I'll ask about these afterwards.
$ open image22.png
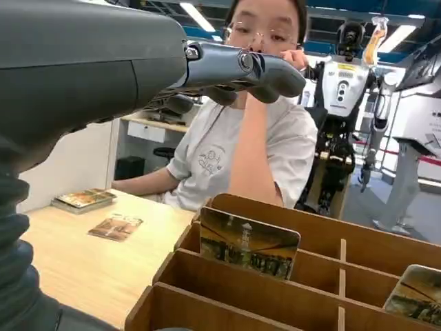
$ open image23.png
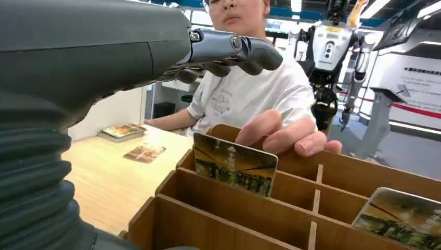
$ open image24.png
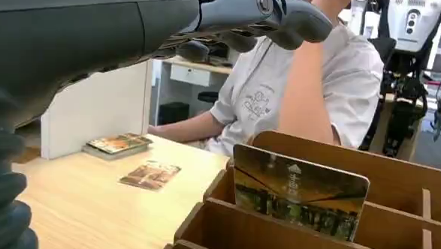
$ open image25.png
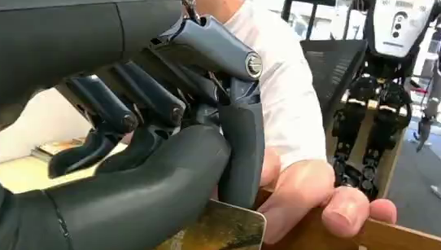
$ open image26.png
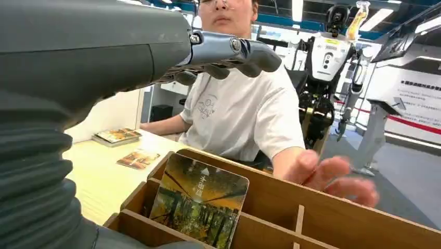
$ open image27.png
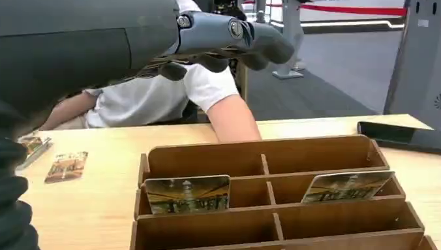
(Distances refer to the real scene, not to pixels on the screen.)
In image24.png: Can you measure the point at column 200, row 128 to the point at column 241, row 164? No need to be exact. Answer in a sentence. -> Measured point to point, the point at column 200, row 128 and the point at column 241, row 164 are 74 centimetres apart.
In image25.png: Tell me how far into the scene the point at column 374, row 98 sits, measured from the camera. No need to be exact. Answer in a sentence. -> The distance between the lens and the point at column 374, row 98 is 188 centimetres.
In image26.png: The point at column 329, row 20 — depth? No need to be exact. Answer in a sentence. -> Measured from the camera, the point at column 329, row 20 is 178 centimetres away.
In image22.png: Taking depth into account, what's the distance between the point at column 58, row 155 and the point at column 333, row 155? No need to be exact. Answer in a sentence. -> In the real scene, the point at column 58, row 155 and the point at column 333, row 155 are separated by 176 centimetres, point to point.
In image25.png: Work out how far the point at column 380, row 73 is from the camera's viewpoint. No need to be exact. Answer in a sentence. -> The depth at the point at column 380, row 73 is 185 centimetres.
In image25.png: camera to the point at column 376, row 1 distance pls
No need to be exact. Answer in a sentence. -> The camera sees the point at column 376, row 1 at a depth of 172 centimetres.
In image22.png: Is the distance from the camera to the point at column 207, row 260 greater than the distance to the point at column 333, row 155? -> No
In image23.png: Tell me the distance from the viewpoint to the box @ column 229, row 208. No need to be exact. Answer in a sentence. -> The box @ column 229, row 208 lies at roughly 14 centimetres from the camera.
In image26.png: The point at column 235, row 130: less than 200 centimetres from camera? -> Yes
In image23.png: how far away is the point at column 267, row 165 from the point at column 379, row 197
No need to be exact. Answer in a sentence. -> The actual distance between the point at column 379, row 197 and the point at column 267, row 165 is close to 5 centimetres.
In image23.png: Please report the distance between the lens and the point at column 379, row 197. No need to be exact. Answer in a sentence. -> The distance from the camera to the point at column 379, row 197 comes out to 11 centimetres.
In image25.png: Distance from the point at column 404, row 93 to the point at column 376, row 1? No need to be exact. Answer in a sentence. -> Between the point at column 376, row 1 and the point at column 404, row 93, the distance is 50 centimetres.
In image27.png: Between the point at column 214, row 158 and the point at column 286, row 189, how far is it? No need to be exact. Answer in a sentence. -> distance from the point at column 286, row 189 to the point at column 214, row 158 is roughly 6 centimetres
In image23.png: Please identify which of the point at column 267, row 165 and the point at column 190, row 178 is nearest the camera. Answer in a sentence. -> Between the point at column 267, row 165 and the point at column 190, row 178, the one closer to the camera is the point at column 267, row 165.
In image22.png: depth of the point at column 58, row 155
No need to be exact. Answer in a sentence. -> The estimated depth of the point at column 58, row 155 from the camera is 47 centimetres.
